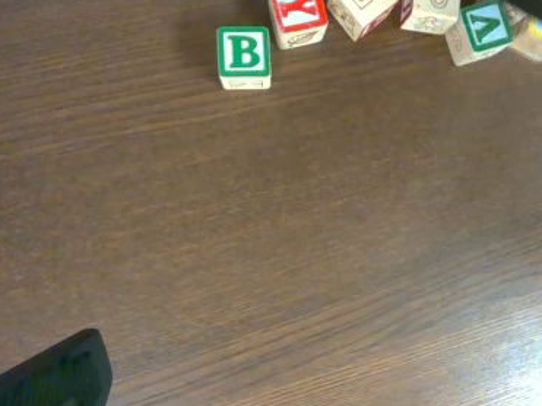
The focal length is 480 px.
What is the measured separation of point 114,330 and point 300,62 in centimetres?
20.4

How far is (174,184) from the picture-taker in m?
0.309

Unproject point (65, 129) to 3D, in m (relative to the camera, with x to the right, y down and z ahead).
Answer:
(-0.124, -0.045, 0.309)

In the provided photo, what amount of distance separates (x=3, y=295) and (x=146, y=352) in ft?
0.294

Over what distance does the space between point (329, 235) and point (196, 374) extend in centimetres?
11.9

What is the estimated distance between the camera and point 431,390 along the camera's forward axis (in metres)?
0.309

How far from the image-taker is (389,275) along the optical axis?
309mm

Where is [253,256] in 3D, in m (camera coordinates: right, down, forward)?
(-0.010, 0.034, 0.309)

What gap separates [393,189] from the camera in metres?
0.309

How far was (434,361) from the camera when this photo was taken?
30.9 cm

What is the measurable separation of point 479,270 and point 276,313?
14.0cm

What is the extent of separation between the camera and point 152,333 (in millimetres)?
309

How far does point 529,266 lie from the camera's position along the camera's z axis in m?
0.309

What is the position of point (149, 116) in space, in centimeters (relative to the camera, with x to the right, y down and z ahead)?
(-7.4, -5.5, 30.9)

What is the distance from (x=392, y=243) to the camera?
0.309 metres

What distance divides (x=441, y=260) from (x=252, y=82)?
0.170 m

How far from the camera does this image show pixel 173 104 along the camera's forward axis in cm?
30.9

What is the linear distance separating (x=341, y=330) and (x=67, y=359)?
0.242 metres
